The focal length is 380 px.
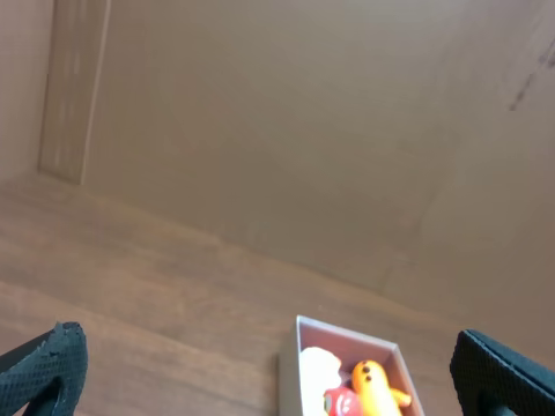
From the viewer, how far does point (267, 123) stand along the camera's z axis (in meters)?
0.829

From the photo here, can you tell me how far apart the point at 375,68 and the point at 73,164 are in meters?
0.729

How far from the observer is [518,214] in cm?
88.0

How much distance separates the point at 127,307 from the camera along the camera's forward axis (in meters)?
0.641

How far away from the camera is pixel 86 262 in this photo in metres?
0.697

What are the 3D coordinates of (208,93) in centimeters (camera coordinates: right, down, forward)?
(-14.9, -24.9, 81.2)

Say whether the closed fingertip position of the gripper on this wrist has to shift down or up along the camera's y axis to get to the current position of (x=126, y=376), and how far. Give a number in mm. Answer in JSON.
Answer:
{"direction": "down", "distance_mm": 206}

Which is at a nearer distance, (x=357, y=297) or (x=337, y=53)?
(x=337, y=53)

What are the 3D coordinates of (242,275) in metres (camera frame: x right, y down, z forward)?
(-0.080, 0.152, 0.844)

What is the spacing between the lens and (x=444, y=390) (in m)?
0.751

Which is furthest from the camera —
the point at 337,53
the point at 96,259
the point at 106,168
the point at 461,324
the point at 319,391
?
the point at 461,324

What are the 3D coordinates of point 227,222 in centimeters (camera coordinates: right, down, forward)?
(-12.6, 3.6, 93.5)

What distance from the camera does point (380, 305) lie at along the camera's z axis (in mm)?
946

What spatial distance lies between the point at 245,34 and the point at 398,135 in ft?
1.270

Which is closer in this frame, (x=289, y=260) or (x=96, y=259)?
(x=96, y=259)

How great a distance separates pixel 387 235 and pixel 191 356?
55.0 centimetres

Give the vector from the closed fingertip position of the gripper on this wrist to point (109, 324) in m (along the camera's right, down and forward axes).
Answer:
(-0.268, 0.152, 0.500)

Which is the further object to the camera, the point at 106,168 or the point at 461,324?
the point at 461,324

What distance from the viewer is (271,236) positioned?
944 mm

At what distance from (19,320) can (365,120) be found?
726 millimetres

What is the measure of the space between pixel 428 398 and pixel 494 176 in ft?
1.632

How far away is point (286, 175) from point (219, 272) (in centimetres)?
26.8

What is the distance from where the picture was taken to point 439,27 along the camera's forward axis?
0.734 meters

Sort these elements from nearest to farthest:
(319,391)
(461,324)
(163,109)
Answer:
(319,391)
(163,109)
(461,324)

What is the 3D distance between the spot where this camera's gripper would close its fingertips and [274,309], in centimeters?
70.9

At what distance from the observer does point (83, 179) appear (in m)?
0.914

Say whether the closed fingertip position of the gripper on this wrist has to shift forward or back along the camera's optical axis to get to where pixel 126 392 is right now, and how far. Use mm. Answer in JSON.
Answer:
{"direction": "forward", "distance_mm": 413}
